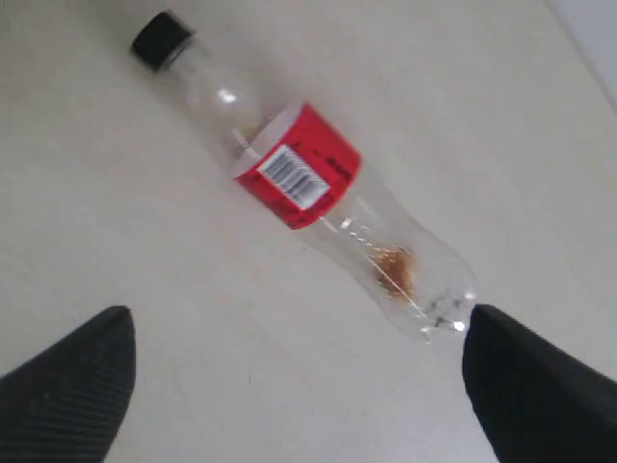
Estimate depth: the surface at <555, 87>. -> 36.3cm
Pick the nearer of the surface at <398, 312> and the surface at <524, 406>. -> the surface at <524, 406>
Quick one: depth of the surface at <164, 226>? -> 27.8cm
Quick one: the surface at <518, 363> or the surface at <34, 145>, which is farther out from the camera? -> the surface at <34, 145>
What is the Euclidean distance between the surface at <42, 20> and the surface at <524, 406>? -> 27.7cm
